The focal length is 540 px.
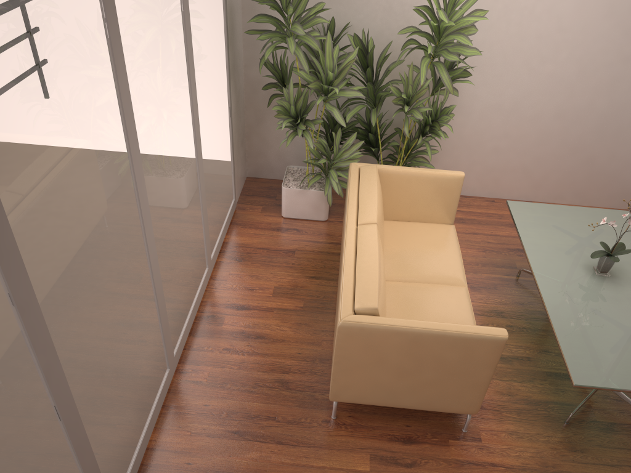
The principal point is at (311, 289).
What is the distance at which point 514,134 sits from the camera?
4.96 metres

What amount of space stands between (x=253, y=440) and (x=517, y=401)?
5.48 feet

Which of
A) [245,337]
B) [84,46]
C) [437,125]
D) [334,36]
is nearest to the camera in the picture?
[84,46]

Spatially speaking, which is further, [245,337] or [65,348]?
[245,337]

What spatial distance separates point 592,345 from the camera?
9.98 ft

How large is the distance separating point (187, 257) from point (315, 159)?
5.09 feet

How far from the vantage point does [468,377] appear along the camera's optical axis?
291cm

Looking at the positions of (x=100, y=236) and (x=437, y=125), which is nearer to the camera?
(x=100, y=236)

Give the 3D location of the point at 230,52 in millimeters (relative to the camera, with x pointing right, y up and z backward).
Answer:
(-629, 1853, -4247)

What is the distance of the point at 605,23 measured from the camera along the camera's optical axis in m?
4.32

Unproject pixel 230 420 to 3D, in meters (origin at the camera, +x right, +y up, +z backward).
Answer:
(-0.48, -0.77, -3.21)

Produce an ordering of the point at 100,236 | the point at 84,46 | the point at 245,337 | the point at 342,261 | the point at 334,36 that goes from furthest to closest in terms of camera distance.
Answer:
1. the point at 334,36
2. the point at 245,337
3. the point at 342,261
4. the point at 100,236
5. the point at 84,46

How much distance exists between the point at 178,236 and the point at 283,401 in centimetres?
119

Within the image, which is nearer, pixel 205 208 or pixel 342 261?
pixel 342 261

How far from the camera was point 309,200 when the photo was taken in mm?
4785

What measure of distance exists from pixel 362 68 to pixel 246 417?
2.83 meters

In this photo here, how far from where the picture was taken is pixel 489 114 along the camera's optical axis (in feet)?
16.0

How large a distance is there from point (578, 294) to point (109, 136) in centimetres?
282

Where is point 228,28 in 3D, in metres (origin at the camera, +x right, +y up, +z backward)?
(-0.62, 1.97, -4.11)

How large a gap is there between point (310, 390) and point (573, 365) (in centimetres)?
151

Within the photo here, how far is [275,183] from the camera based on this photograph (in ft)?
17.7

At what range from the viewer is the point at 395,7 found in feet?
14.4

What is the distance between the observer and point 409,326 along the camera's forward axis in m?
2.75
